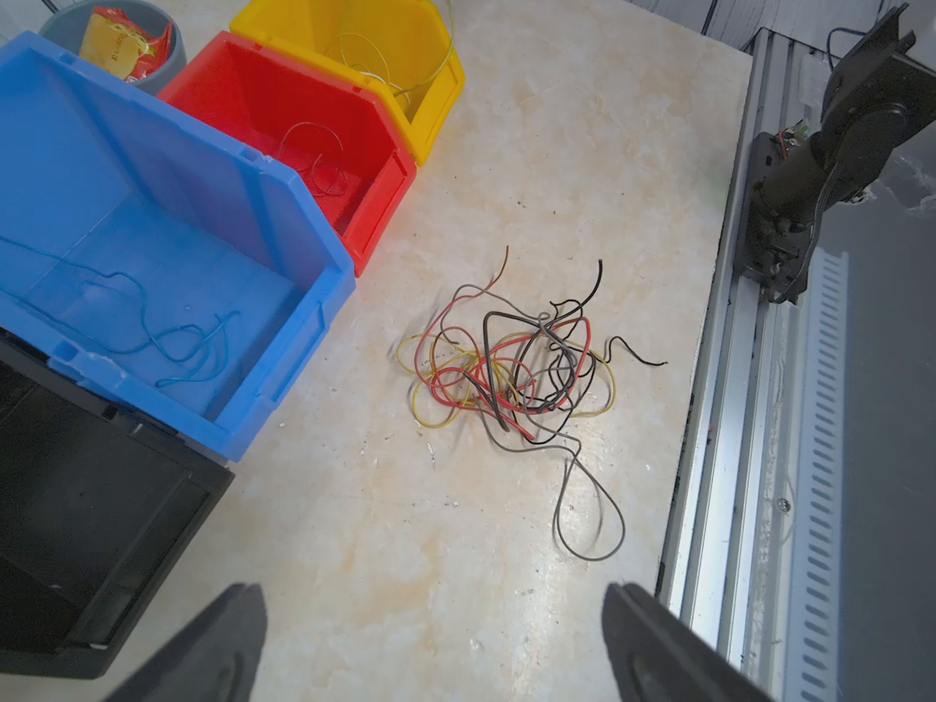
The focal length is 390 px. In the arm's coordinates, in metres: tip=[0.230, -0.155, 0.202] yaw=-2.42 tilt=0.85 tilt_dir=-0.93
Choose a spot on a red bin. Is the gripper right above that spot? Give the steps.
Red bin: at (317, 123)
Where the gripper would land: (397, 559)
Offset right in the image ≈ -0.079 m
Offset up in the image ≈ 0.324 m
Image right, in the arm's axes = (cos(yaw), sin(yaw)) = (cos(-2.42), sin(-2.42)) = (-0.751, -0.661)
Image up, in the arm's axes = (-sin(yaw), cos(yaw)) = (0.661, -0.751)
Move = offset right · image right + offset up · image up = -0.079 · (-0.751, -0.661) + 0.324 · (0.661, -0.751) = (0.273, -0.191) m
New position = tip + move = (0.230, -0.155) + (0.273, -0.191) = (0.503, -0.346) m
Distance to move = √(0.273² + (-0.191)²) = 0.333 m
Lined up (within 0.02 m)? 0.333 ≥ 0.02, so no
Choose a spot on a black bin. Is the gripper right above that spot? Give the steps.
Black bin: at (28, 501)
Where the gripper would land: (397, 559)
Offset right in the image ≈ -0.243 m
Offset up in the image ≈ 0.034 m
Image right, in the arm's axes = (cos(yaw), sin(yaw)) = (cos(-2.42), sin(-2.42)) = (-0.751, -0.661)
Image up, in the arm's axes = (-sin(yaw), cos(yaw)) = (0.661, -0.751)
Move = offset right · image right + offset up · image up = -0.243 · (-0.751, -0.661) + 0.034 · (0.661, -0.751) = (0.205, 0.135) m
New position = tip + move = (0.230, -0.155) + (0.205, 0.135) = (0.435, -0.020) m
Distance to move = √(0.205² + 0.135²) = 0.245 m
Lined up (within 0.02 m)? 0.245 ≥ 0.02, so no
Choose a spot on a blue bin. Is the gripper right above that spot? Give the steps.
Blue bin: at (67, 206)
Where the gripper would land: (397, 559)
Offset right in the image ≈ -0.259 m
Offset up in the image ≈ 0.234 m
Image right, in the arm's axes = (cos(yaw), sin(yaw)) = (cos(-2.42), sin(-2.42)) = (-0.751, -0.661)
Image up, in the arm's axes = (-sin(yaw), cos(yaw)) = (0.661, -0.751)
Move = offset right · image right + offset up · image up = -0.259 · (-0.751, -0.661) + 0.234 · (0.661, -0.751) = (0.349, -0.005) m
New position = tip + move = (0.230, -0.155) + (0.349, -0.005) = (0.579, -0.160) m
Distance to move = √(0.349² + (-0.005)²) = 0.349 m
Lined up (within 0.02 m)? 0.349 ≥ 0.02, so no
